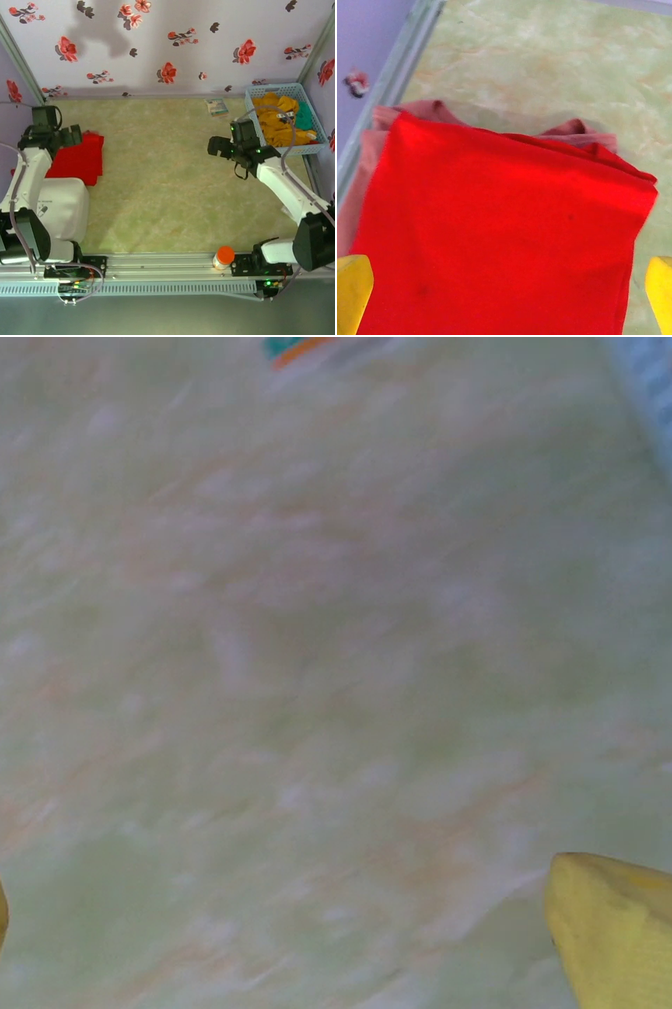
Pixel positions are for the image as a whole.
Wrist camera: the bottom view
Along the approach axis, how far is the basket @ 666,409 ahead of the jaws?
About 19.9 centimetres.
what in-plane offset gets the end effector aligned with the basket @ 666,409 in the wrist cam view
Right: 17.8 centimetres, then up: 7.8 centimetres.
